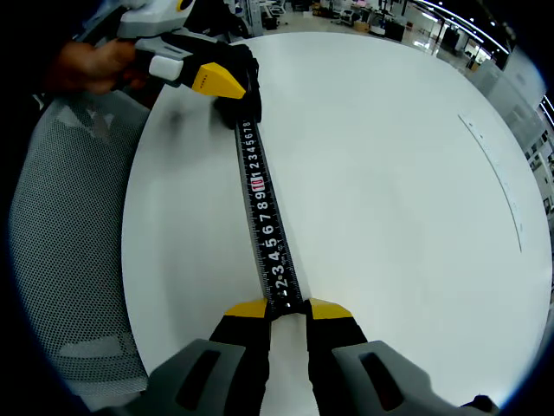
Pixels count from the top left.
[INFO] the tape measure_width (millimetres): 24
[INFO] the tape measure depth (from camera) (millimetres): 127
